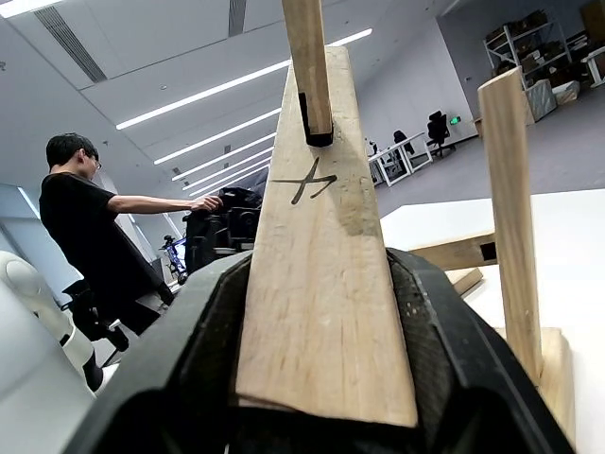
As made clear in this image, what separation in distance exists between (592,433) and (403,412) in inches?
8.67

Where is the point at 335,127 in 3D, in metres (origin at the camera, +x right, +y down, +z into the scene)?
(0.010, -0.050, 0.127)

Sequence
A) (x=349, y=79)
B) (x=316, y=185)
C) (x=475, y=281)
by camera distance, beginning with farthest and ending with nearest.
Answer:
(x=475, y=281) → (x=349, y=79) → (x=316, y=185)

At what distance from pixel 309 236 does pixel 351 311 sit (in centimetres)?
2.9

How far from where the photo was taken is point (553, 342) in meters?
0.233

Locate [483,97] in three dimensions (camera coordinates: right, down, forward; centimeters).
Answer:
(7.9, -6.6, 13.2)

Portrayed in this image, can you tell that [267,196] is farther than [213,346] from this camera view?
Yes

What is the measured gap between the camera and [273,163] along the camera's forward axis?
11.9cm

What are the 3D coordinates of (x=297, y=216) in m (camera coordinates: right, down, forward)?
(-0.005, -0.009, 0.100)

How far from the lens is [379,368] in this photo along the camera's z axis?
0.216 ft

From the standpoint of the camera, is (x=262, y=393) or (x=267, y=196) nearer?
(x=262, y=393)

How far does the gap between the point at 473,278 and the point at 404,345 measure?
0.372 m

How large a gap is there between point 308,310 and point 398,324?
0.91 inches

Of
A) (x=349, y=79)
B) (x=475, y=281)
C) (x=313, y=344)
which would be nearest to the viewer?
(x=313, y=344)

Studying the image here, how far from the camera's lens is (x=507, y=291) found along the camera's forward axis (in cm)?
16.7

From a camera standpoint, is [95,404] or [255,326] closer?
[95,404]

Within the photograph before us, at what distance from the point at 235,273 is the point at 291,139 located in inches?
2.86

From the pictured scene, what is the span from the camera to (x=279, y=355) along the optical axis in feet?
0.229

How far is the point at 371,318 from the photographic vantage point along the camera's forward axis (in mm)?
73

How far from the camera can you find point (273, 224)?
0.325 feet

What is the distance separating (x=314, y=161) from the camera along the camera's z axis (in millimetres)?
116

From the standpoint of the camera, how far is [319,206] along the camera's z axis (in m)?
0.101

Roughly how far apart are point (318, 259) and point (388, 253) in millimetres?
24
